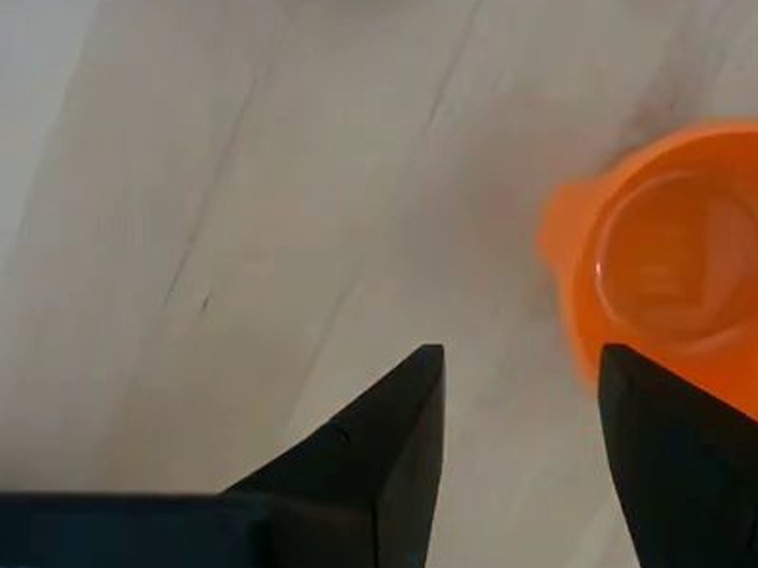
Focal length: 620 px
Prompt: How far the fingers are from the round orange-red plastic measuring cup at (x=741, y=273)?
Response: Roughly 7.9 centimeters.

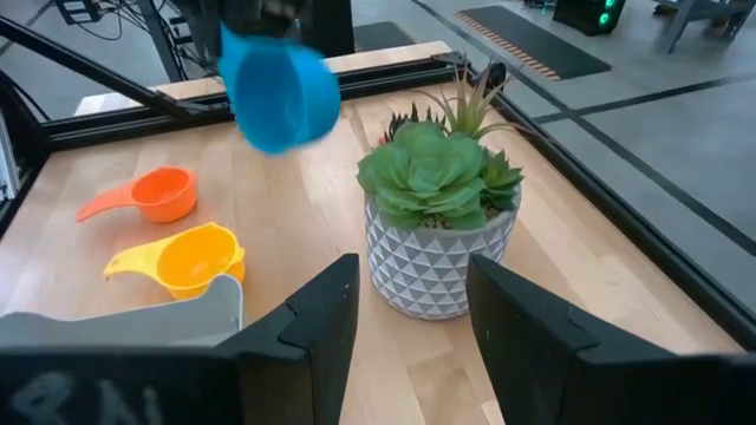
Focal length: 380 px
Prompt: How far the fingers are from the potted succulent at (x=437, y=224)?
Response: Roughly 18.0 centimeters.

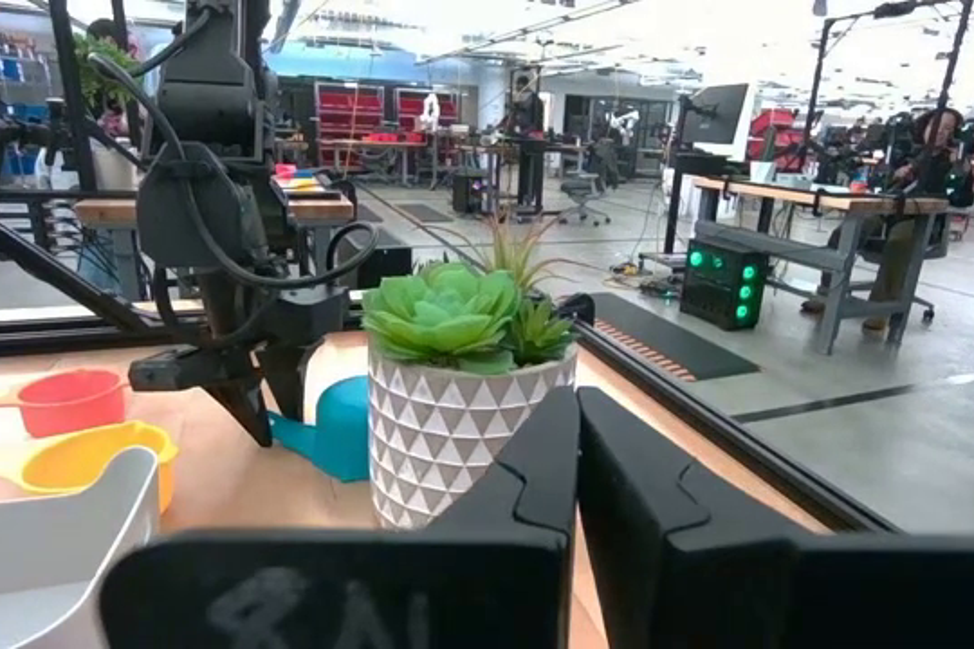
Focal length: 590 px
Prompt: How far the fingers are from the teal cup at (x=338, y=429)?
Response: Roughly 35.5 centimeters.

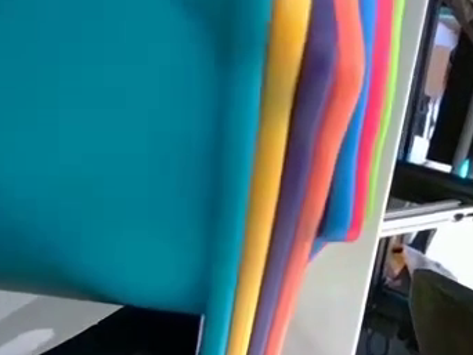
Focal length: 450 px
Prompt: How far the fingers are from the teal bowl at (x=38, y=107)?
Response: Roughly 7.0 centimeters.

